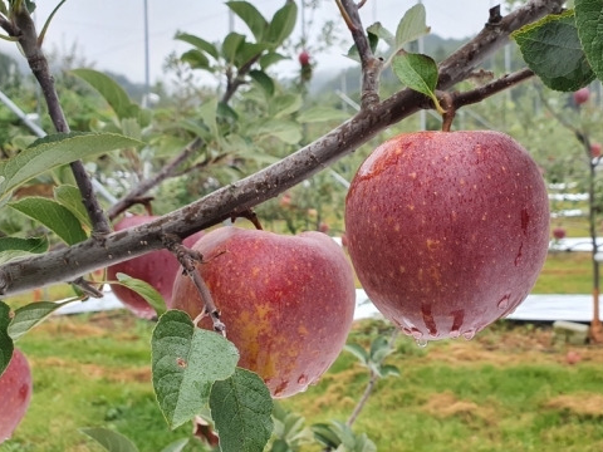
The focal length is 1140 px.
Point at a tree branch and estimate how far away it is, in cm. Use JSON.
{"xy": [57, 112], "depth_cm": 59.8}
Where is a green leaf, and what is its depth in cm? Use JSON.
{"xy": [187, 365], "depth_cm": 44.3}
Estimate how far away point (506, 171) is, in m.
0.49
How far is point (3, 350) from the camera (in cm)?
53.8
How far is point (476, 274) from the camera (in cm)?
48.6
